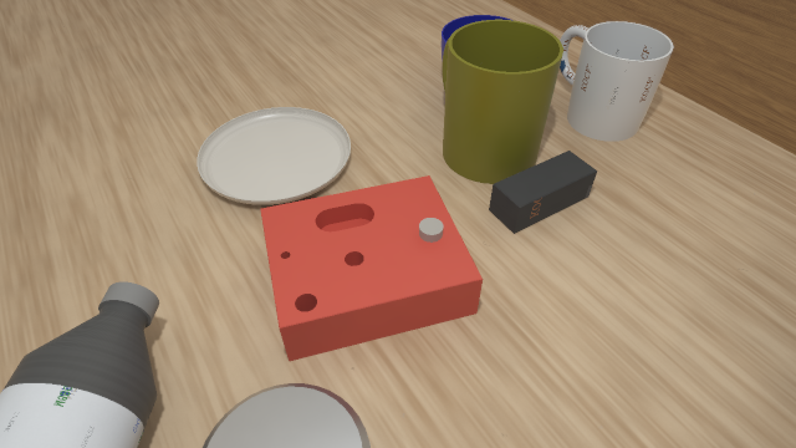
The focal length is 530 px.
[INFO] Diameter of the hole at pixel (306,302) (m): 0.013
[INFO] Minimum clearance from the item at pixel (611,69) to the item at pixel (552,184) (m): 0.065
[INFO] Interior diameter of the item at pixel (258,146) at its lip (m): 0.129
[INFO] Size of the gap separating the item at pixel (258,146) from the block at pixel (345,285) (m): 0.032
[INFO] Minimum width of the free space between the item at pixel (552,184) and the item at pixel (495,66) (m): 0.016
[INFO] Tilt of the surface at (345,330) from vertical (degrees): 0
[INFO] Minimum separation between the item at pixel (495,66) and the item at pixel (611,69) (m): 0.046
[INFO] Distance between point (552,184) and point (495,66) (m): 0.125
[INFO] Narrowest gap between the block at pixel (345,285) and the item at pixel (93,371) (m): 0.068
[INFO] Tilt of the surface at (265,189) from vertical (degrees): 90
